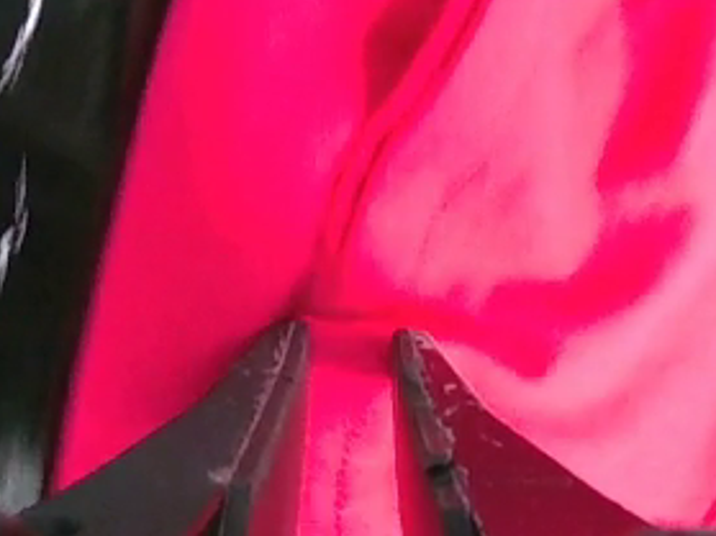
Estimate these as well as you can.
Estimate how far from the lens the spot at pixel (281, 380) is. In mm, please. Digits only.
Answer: 121
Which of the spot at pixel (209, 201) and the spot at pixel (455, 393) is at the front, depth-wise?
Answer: spot at pixel (455, 393)
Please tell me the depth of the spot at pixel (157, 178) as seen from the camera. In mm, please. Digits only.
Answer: 133
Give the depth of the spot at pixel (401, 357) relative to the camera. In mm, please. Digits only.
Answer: 135
